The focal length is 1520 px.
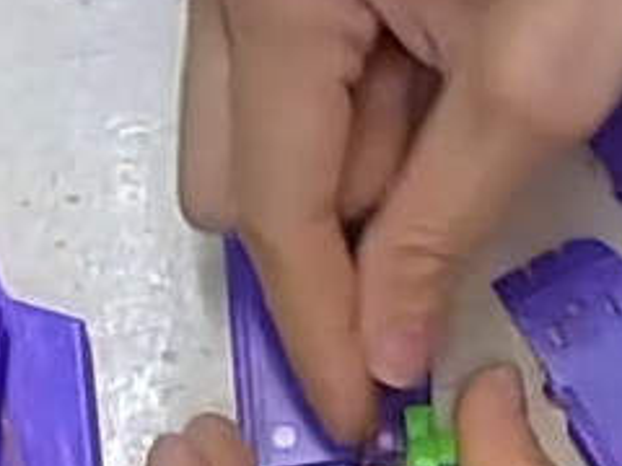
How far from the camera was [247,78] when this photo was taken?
222 mm

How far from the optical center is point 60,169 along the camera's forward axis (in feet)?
0.937

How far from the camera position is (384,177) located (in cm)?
24.4

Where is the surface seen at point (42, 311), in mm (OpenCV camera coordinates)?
(-47, 14, 268)

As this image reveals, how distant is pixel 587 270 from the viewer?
10.85 inches

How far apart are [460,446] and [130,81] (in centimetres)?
9.6

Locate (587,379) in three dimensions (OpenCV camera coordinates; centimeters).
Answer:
(4.9, 2.6, 27.1)

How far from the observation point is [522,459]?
9.79 inches

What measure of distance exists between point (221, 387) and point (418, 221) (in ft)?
0.185

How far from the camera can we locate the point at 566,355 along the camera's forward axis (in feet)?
0.893

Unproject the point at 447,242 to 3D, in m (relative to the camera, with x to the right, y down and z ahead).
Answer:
(0.021, 0.001, 0.236)

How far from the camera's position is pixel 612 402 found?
0.269 metres

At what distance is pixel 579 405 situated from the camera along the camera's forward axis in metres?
0.269

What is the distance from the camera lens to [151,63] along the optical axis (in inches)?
11.62
